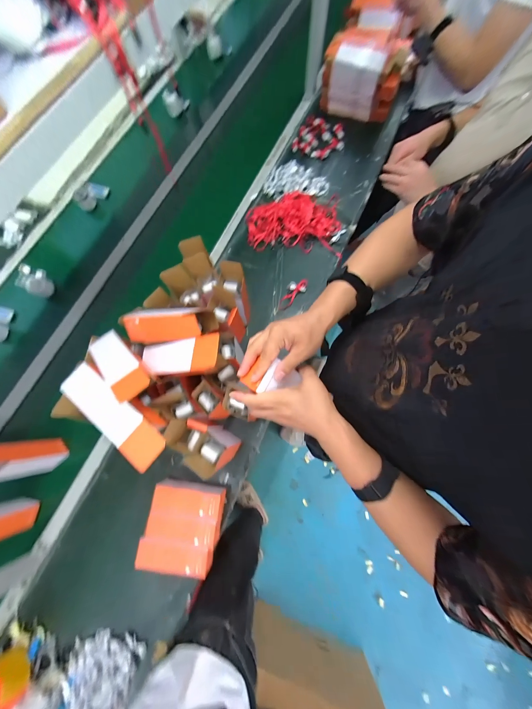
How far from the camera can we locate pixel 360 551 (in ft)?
4.252

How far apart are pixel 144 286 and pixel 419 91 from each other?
1175 millimetres

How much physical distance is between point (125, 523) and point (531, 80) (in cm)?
132.2

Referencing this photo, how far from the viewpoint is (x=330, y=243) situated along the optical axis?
86.1 cm

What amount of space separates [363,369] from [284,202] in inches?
30.96

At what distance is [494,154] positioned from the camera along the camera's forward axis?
497mm

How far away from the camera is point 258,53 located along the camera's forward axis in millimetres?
1020

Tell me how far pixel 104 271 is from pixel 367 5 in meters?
1.429

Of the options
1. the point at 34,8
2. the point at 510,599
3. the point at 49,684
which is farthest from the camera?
the point at 49,684

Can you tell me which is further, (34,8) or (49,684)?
(49,684)

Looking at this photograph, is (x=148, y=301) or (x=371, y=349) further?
(x=148, y=301)

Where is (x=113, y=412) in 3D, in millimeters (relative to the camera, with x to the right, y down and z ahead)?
(-288, 109, 450)

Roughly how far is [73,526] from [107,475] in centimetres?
13.2

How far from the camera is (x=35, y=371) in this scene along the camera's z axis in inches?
32.39

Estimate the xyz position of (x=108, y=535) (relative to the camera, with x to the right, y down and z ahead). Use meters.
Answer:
(-0.424, 0.489, 0.643)

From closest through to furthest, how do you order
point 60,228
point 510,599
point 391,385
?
point 510,599
point 391,385
point 60,228

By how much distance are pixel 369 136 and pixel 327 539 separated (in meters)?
1.917

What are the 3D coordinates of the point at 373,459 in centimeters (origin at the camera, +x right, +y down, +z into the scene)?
(14.7, 14.5, 32.9)

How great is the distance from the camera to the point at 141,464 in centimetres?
41.3

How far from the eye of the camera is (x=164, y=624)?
0.584m

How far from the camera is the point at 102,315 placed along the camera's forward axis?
1.023m

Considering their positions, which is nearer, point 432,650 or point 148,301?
point 148,301

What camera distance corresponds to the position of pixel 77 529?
0.629 metres
